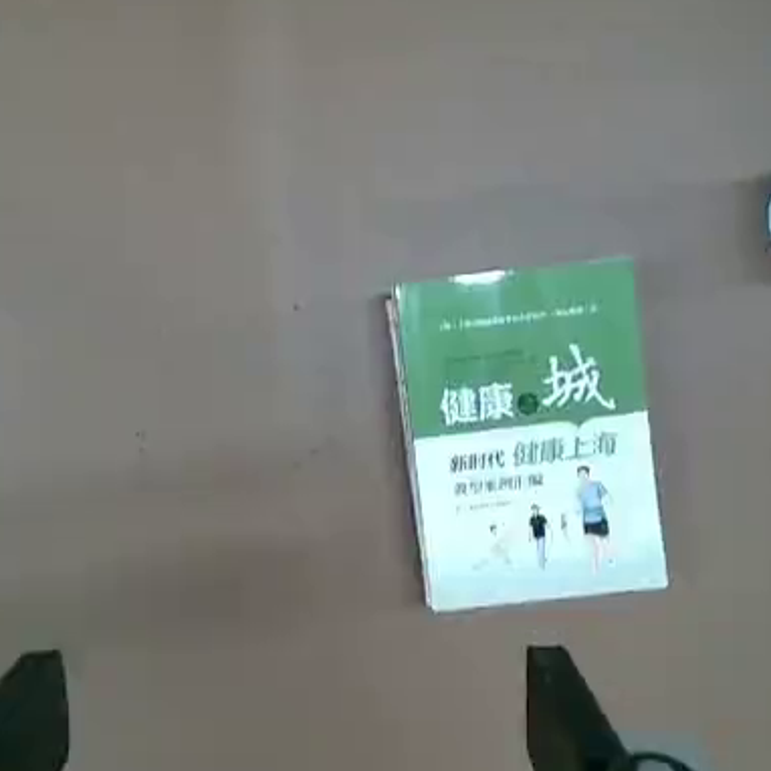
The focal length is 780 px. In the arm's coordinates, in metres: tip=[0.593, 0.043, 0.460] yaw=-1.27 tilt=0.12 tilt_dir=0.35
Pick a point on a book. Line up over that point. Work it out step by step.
Book: at (519, 364)
Where the gripper would land: (340, 449)
Offset right in the picture ~ 0.130 m
Offset up in the picture ~ 0.064 m
Picture right, in the arm's axes = (cos(yaw), sin(yaw)) = (cos(-1.27), sin(-1.27)) = (0.296, -0.955)
Picture up, in the arm's axes = (-sin(yaw), cos(yaw)) = (0.955, 0.296)
Move = offset right * picture right + offset up * picture up = 0.130 * (0.296, -0.955) + 0.064 * (0.955, 0.296) = (0.100, -0.105) m
Target = tip + move = (0.593, 0.043) + (0.100, -0.105) = (0.693, -0.062) m
Distance to move = sqrt(0.100**2 + (-0.105)**2) = 0.145 m
Lined up already (within 0.02 m)? 0.145 >= 0.02, so no
